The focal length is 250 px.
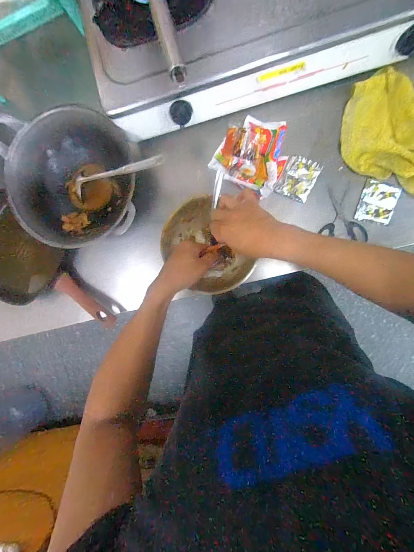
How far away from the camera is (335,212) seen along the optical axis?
20.52 inches

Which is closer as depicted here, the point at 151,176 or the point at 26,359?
the point at 151,176

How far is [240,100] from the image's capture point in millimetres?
484

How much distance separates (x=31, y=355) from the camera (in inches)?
60.77

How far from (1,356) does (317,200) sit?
188.7 cm

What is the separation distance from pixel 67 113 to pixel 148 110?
19.3 centimetres

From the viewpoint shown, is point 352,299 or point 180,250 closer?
point 352,299

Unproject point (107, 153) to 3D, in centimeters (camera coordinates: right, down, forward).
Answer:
(-23.2, -28.7, 58.1)

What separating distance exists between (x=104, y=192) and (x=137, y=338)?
37.5cm

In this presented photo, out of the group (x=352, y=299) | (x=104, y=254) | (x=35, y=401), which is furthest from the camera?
(x=35, y=401)

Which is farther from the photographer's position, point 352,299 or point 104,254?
point 104,254

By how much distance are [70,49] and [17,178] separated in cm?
37.1

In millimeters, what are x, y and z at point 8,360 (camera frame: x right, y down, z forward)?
(-1214, 517, 1514)

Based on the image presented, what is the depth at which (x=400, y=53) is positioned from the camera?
43.8 centimetres

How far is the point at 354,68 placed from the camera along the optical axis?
1.523ft

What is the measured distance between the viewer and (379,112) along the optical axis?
49.7cm

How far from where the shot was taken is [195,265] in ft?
1.388

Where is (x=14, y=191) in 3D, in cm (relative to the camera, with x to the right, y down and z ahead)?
(-41.6, -18.2, 53.6)

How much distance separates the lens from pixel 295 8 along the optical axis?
1.387ft

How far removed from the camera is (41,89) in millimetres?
643

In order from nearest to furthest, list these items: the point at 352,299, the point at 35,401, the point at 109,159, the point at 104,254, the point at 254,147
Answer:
the point at 352,299 → the point at 254,147 → the point at 109,159 → the point at 104,254 → the point at 35,401

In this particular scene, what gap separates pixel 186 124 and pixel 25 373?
1.733 m

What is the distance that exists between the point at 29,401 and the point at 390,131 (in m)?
2.025
